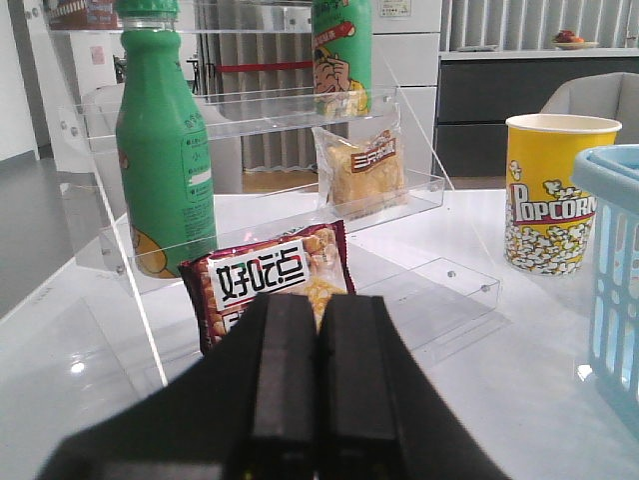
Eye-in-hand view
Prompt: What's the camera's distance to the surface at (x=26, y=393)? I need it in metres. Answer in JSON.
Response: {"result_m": 0.412}

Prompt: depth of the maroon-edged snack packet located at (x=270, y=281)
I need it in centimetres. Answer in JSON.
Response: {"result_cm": 36.9}

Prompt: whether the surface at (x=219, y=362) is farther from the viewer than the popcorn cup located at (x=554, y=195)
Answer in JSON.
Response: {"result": false}

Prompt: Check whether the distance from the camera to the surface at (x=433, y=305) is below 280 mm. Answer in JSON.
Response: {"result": false}

